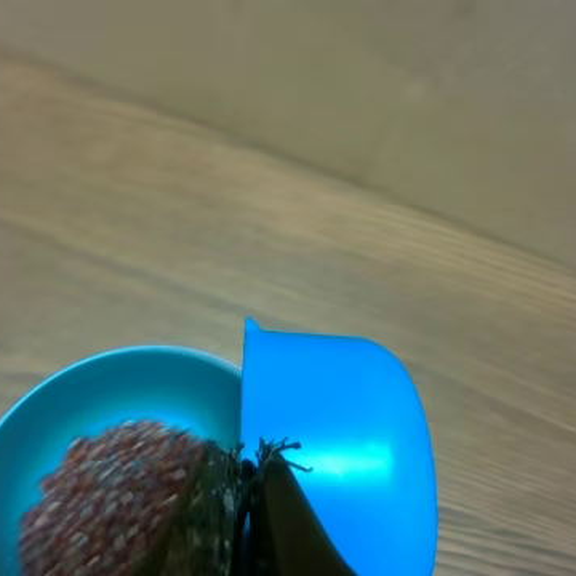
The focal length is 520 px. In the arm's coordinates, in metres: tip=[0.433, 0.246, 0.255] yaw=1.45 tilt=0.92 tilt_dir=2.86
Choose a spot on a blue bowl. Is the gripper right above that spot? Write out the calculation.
Blue bowl: pixel (172, 384)
Spot straight below the gripper: (169, 527)
Error right in the picture ≈ -0.009 m
Error up in the picture ≈ 0.070 m
Picture right, in the arm's axes = (cos(yaw), sin(yaw)) = (cos(1.45), sin(1.45)) = (0.121, 0.993)
Picture up, in the arm's axes = (-sin(yaw), cos(yaw)) = (-0.993, 0.121)
Move = error right * picture right + error up * picture up = -0.009 * (0.121, 0.993) + 0.070 * (-0.993, 0.121) = (-0.071, 0.000) m
Target = tip + move = (0.433, 0.246) + (-0.071, 0.000) = (0.362, 0.246) m
Length of the move = sqrt((-0.071)^2 + 0.000^2) = 0.071 m
Lined up (within 0.02 m)? 0.071 >= 0.02, so no
